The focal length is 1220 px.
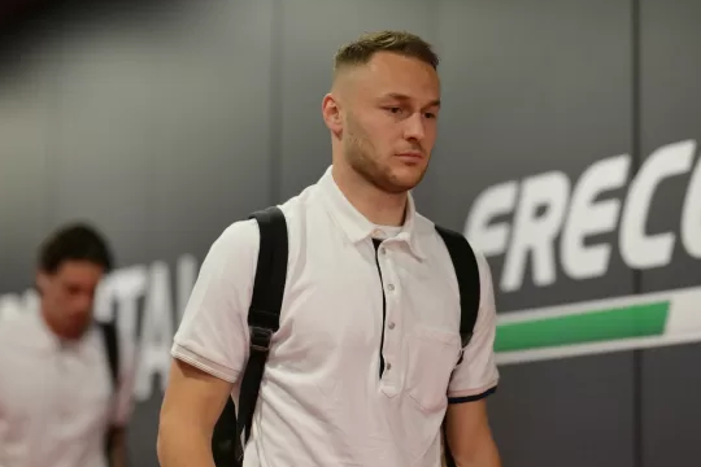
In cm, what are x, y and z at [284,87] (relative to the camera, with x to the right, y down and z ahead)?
(-26, -57, 481)

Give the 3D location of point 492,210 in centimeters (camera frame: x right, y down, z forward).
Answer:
(44, -7, 382)

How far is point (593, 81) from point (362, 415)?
5.55 feet

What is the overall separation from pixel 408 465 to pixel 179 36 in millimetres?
3587

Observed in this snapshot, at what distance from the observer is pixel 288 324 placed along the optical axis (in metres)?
2.20

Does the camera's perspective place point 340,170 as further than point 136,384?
No

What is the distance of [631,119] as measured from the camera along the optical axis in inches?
134

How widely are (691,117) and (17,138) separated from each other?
4.25 meters

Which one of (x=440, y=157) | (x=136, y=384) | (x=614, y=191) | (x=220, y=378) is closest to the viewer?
(x=220, y=378)

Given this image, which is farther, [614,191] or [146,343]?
[146,343]

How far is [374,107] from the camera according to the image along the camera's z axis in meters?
2.33

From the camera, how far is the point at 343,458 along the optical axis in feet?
7.07

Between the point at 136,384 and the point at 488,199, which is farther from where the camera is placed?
the point at 136,384

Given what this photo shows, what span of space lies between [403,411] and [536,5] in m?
1.89

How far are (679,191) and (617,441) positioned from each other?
71 centimetres

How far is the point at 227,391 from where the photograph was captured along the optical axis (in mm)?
2219

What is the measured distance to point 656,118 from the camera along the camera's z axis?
3.33m

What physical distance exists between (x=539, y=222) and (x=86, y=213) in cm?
296

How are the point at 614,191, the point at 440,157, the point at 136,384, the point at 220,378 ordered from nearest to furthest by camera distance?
the point at 220,378 → the point at 614,191 → the point at 440,157 → the point at 136,384

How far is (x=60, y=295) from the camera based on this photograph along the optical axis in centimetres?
411

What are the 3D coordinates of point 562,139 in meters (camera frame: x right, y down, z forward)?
(0.63, -0.28, 3.60)

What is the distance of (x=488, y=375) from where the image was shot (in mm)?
2448

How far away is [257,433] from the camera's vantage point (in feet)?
7.33
